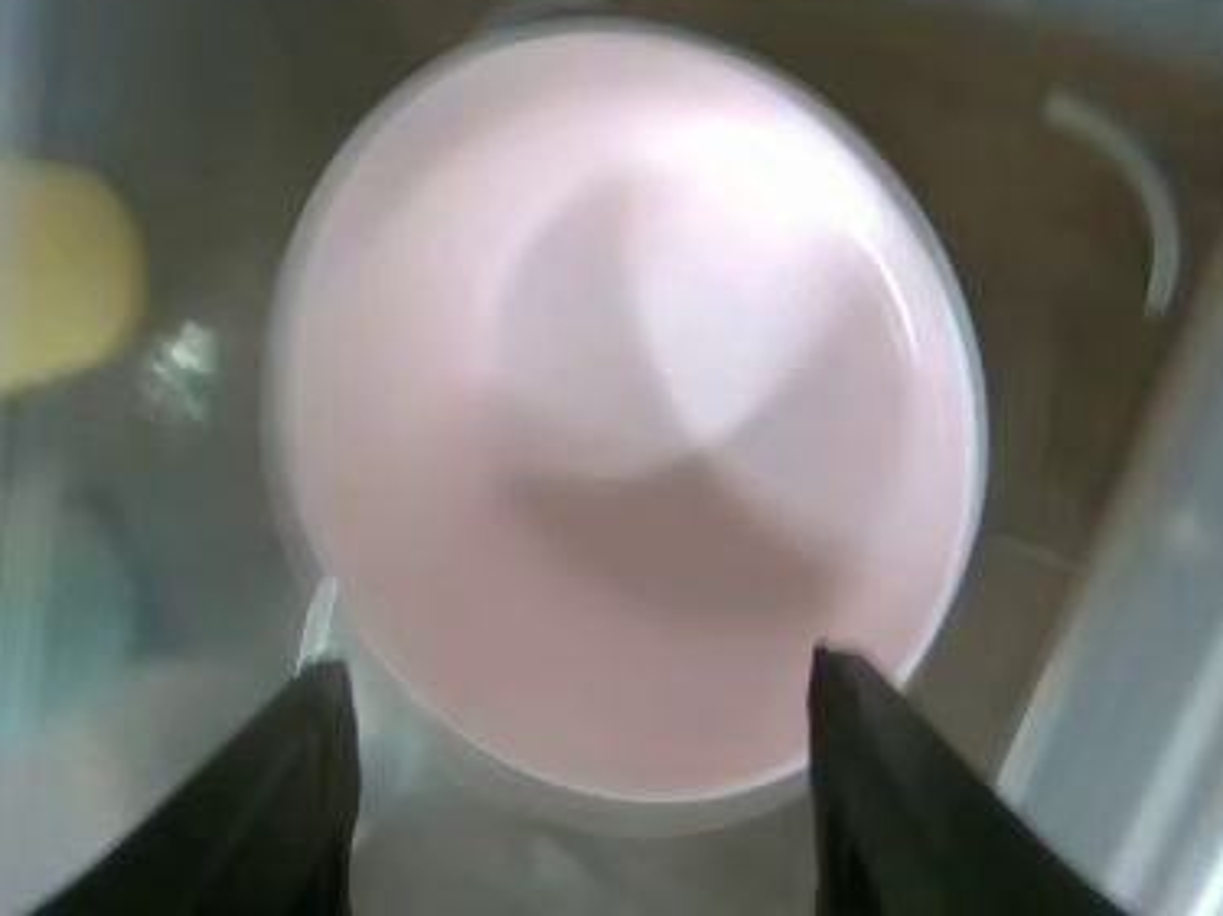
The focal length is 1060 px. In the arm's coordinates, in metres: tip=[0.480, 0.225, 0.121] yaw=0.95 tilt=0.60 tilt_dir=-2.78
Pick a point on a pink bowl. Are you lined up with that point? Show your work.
Pink bowl: at (627, 373)
Spot straight below the gripper: (863, 462)
Error right in the picture ≈ -0.046 m
Error up in the picture ≈ 0.013 m
Picture right, in the arm's axes = (cos(yaw), sin(yaw)) = (cos(0.95), sin(0.95)) = (0.582, 0.813)
Picture up, in the arm's axes = (-sin(yaw), cos(yaw)) = (-0.813, 0.582)
Move = error right × picture right + error up × picture up = -0.046 × (0.582, 0.813) + 0.013 × (-0.813, 0.582) = (-0.037, -0.030) m
New position = tip + move = (0.480, 0.225) + (-0.037, -0.030) = (0.443, 0.195) m
Distance to move = √((-0.037)² + (-0.030)²) = 0.048 m
Lined up (within 0.02 m)? 0.048 ≥ 0.02, so no
